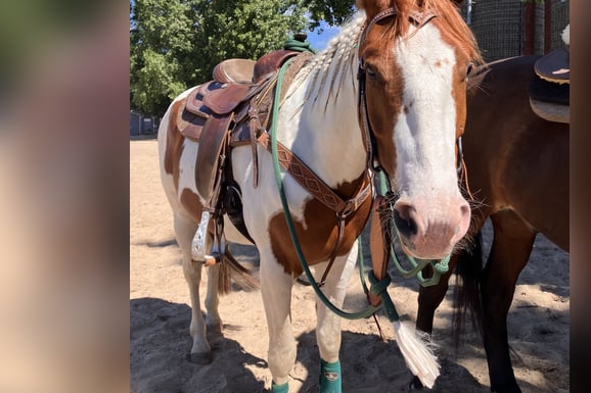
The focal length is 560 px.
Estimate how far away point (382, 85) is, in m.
1.393
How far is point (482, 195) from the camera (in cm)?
231.5
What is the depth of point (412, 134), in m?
1.325
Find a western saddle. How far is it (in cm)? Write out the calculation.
Location: (231, 126)
Edge pixels: (194, 248), (270, 52)
Size in pixels = √((270 - 194)² + (248 - 52)²) = 210 px
Real size ≈ 85.0 cm
Depth = focal length × real size / size in pixels = 560 × 85.0 / 210 = 226.7 cm
